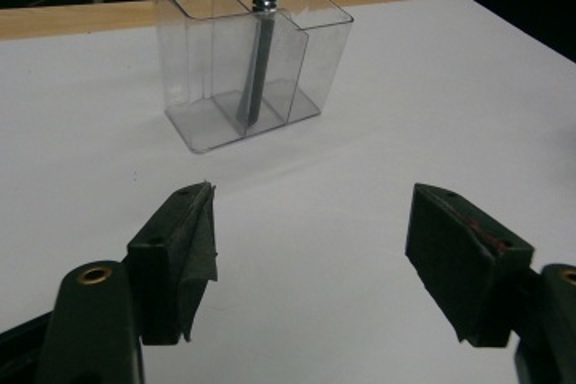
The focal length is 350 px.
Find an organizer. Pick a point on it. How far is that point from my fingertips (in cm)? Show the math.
Where the fingertips would meet: pixel (308, 215), depth ≈ 11.4 cm
Organizer: pixel (248, 61), depth ≈ 21.9 cm
Ahead = object depth − fingertip depth = 21.9 − 11.4 = 10.5 cm
Right of the fingertips ≈ -2.8 cm
Down from the fingertips ≈ -9.0 cm
Total distance = √(ahead² + right² + down²) = √(10.5² + (-2.8)² + (-9.0)²) = 14.1 cm
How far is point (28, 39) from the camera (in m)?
0.307
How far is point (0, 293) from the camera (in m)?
0.174
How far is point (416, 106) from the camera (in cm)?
35.1
